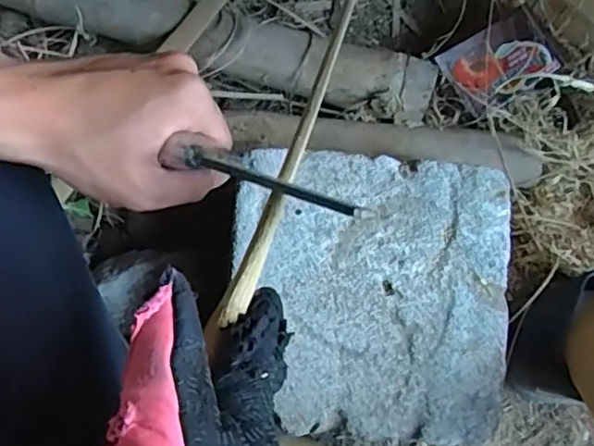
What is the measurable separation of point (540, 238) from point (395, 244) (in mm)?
134

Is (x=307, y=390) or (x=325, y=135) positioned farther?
(x=325, y=135)

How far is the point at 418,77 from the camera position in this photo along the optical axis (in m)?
0.486

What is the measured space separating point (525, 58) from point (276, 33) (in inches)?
8.19

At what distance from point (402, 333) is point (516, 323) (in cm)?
9.6

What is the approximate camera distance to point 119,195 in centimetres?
31.3

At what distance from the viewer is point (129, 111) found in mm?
296

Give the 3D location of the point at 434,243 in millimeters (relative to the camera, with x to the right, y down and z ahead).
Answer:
(95, 14, 417)

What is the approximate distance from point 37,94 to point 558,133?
38.7 centimetres

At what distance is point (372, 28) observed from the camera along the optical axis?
57.5cm

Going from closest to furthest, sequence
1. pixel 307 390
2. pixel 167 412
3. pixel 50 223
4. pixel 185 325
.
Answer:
pixel 167 412 → pixel 185 325 → pixel 50 223 → pixel 307 390

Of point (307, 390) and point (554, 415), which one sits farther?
point (554, 415)

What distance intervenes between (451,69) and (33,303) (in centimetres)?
38.0

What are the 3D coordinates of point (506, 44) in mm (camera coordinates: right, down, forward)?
(175, -149, 507)

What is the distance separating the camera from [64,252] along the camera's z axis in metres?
0.308

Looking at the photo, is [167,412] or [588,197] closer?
[167,412]

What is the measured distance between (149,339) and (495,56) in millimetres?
411

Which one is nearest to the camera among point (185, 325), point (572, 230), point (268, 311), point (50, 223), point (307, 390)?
point (185, 325)

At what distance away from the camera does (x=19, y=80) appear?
0.943 feet

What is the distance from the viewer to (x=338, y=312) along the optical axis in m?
0.406

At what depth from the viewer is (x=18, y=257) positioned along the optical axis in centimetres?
30.1

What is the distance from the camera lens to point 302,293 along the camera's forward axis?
1.324ft

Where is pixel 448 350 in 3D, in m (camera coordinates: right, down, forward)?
(0.102, 0.086, 0.407)
